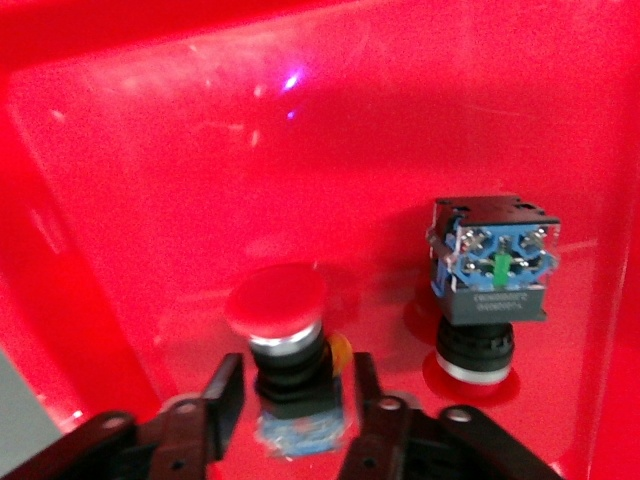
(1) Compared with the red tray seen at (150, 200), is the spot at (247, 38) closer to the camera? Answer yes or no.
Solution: Yes.
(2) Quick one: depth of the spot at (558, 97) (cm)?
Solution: 13.4 cm.
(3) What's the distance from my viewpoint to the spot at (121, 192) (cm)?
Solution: 14.4 cm.
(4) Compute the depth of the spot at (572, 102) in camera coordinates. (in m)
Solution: 0.134 m.
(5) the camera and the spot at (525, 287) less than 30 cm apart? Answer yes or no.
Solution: Yes.
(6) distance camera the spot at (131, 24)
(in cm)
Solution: 11.6 cm.
